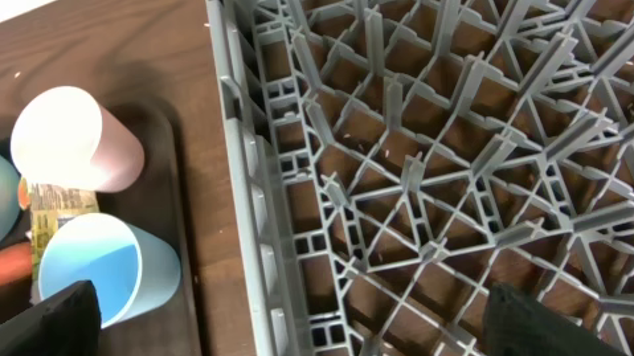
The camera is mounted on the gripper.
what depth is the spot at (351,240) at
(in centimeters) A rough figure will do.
roughly 33 cm
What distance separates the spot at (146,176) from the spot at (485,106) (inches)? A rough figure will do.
roughly 12 in
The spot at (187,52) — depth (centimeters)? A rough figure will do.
roughly 41 cm
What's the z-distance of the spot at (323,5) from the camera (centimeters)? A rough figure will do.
roughly 38 cm
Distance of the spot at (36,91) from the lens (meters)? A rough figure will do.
roughly 0.43 m
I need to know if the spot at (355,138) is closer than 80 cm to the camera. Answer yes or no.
yes
